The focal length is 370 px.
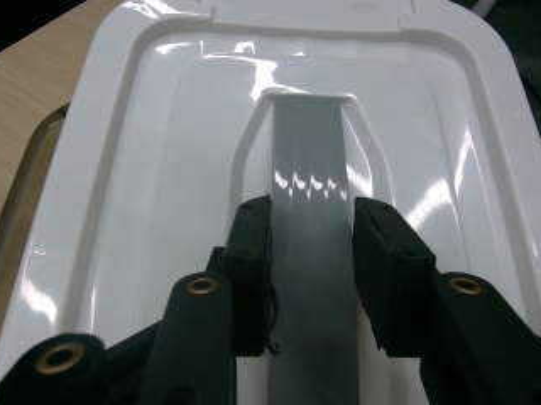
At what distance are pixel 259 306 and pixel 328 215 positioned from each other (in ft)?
0.131

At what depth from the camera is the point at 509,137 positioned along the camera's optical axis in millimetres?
127

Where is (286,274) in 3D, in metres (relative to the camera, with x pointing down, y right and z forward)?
(0.019, 0.004, 0.097)

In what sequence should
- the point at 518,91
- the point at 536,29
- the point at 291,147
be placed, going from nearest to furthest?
the point at 291,147, the point at 518,91, the point at 536,29

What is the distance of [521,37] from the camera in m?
1.501

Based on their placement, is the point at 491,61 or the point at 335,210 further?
the point at 491,61

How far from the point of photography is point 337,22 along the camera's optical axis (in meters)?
0.163

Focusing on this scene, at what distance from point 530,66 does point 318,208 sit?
172.2 cm

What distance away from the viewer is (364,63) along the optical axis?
15.9cm

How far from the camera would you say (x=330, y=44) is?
16.3 centimetres

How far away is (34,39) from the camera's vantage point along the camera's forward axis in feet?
1.697

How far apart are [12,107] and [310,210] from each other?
0.475m

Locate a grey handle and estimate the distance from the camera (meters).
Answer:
(310, 178), 0.114 meters

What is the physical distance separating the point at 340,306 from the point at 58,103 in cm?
46.3

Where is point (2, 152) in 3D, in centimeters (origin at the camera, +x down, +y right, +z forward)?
(-5.4, -28.8, 40.1)

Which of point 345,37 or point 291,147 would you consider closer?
point 291,147

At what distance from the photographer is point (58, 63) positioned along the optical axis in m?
0.486

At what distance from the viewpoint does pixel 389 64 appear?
159mm
